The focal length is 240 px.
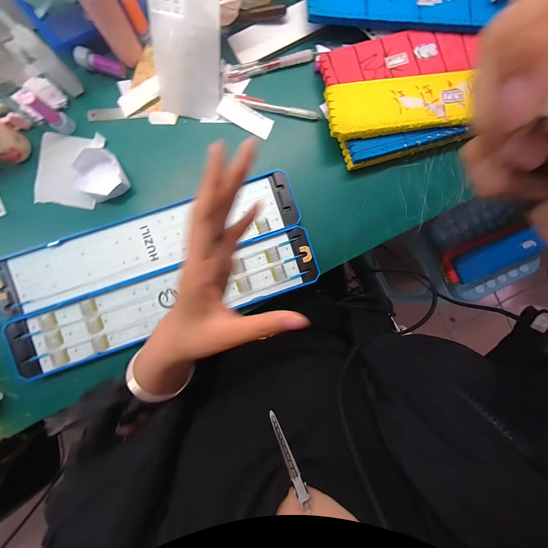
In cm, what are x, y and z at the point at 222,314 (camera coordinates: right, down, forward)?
(-4.0, 3.1, 18.1)

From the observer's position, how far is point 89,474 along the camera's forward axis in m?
0.22

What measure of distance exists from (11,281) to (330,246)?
0.47 metres

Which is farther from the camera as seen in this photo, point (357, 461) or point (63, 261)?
point (63, 261)

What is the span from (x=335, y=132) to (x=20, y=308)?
509 millimetres

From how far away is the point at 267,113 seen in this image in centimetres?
35.6

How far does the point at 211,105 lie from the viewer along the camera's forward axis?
1.126 ft

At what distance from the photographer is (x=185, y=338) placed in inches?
7.59

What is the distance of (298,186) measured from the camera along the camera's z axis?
1.215 ft

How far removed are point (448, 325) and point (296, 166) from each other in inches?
50.67

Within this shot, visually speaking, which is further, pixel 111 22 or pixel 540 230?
pixel 111 22

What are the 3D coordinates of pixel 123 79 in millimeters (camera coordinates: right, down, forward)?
(-221, -285, 345)

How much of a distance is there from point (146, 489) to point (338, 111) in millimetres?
481

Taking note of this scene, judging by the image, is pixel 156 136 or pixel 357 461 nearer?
pixel 357 461

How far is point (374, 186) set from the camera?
1.198 ft

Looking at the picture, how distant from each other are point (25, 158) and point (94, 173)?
9.5 cm

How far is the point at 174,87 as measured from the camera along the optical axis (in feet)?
1.08

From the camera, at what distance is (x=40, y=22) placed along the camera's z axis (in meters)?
0.30

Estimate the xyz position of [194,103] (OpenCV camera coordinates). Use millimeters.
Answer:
(-116, -247, 341)

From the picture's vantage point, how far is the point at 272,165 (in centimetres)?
36.6

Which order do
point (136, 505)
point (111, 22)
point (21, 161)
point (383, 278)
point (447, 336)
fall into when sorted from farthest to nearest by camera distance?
point (447, 336)
point (383, 278)
point (21, 161)
point (111, 22)
point (136, 505)

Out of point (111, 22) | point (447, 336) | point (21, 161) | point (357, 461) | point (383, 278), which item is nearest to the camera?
point (357, 461)

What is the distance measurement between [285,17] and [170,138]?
242 mm
